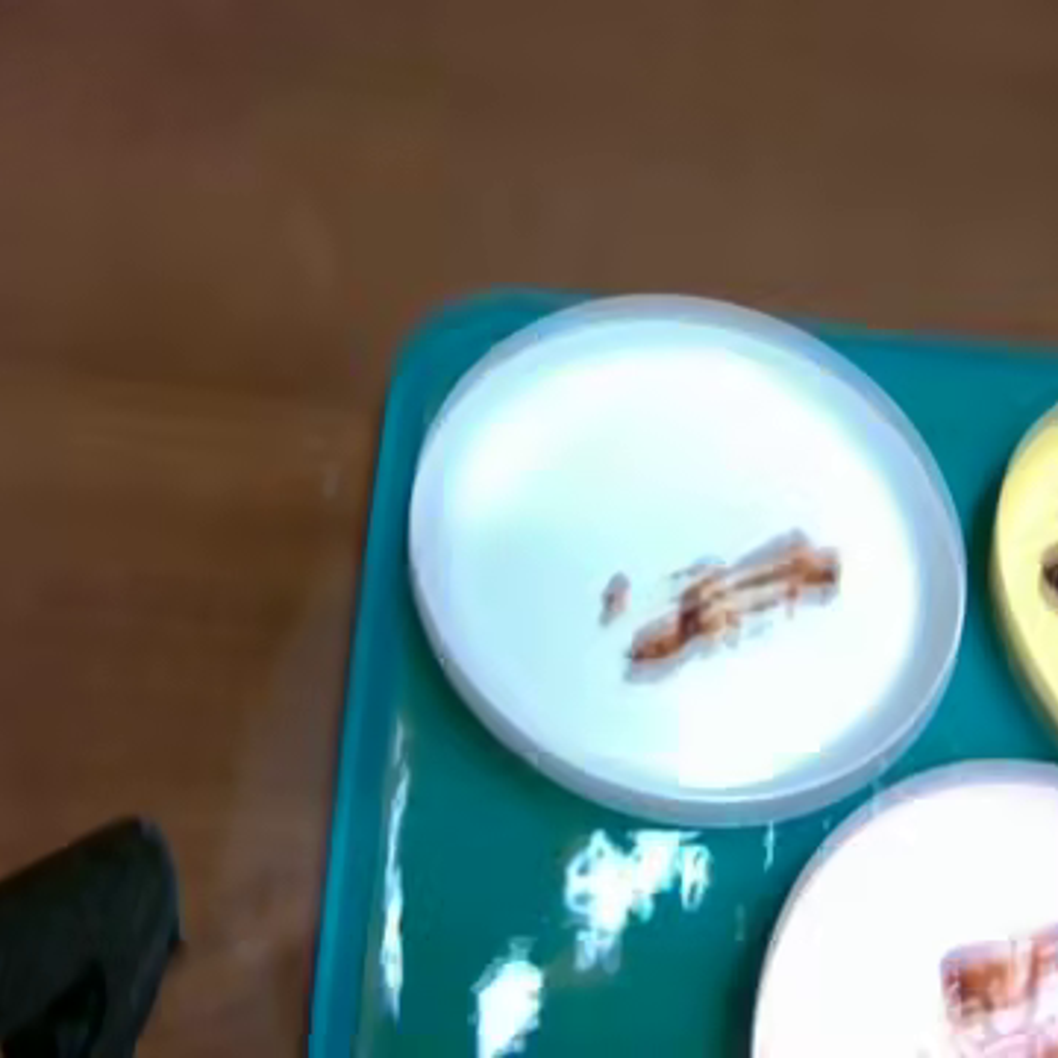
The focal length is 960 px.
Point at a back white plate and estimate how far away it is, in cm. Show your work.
Position in the image: (686, 545)
Endpoints: (410, 522), (966, 601)
Apparent size = sqrt((966 - 410)**2 + (601 - 522)**2) = 562 px
Actual size ~ 18.5 cm
Distance from the camera = focal length * actual size / apparent size = 960 * 18.5 / 562 = 31.6 cm
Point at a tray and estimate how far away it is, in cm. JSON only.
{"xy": [530, 912], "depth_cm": 27.0}
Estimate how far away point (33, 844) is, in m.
0.26
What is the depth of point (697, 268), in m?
0.40
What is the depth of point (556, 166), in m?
0.41
